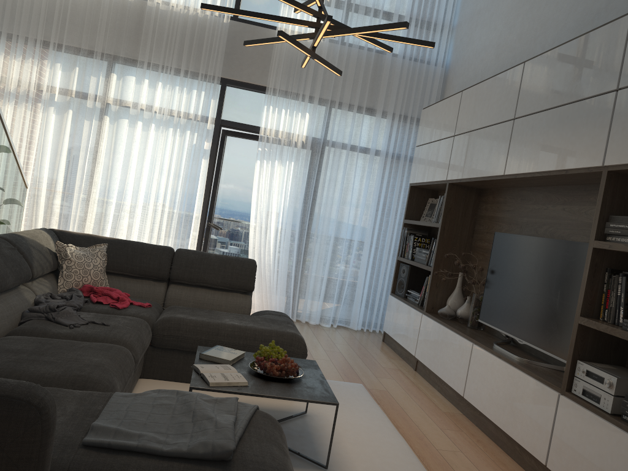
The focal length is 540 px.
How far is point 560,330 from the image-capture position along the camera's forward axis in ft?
10.4

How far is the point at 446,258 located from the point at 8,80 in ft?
14.8

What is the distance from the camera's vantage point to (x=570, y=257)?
3.21m

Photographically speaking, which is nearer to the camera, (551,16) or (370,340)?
(551,16)

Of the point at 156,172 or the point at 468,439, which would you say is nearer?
the point at 468,439

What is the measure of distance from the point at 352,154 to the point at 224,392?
395 centimetres

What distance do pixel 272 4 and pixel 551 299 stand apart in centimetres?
440

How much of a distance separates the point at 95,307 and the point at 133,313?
0.24 m

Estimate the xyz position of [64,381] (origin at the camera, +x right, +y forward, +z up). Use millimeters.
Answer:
(-976, 2124, -571)

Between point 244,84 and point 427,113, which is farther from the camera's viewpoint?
point 244,84

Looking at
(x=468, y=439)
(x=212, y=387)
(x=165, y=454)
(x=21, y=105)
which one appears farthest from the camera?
(x=21, y=105)

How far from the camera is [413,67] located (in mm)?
6102

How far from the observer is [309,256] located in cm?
598

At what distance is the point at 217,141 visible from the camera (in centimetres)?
593

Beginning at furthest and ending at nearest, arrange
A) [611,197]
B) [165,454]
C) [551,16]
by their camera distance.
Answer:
[551,16]
[611,197]
[165,454]

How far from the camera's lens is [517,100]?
3.73 metres

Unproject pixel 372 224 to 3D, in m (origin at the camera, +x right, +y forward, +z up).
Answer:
(0.65, 6.00, 0.12)

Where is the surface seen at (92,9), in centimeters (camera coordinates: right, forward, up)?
(-220, 540, 224)

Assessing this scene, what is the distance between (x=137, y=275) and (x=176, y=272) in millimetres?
284

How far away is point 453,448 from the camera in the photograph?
3173 millimetres

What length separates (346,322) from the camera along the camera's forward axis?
6.14m

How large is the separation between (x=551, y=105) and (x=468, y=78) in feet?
7.61

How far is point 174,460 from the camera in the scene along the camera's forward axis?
161 centimetres
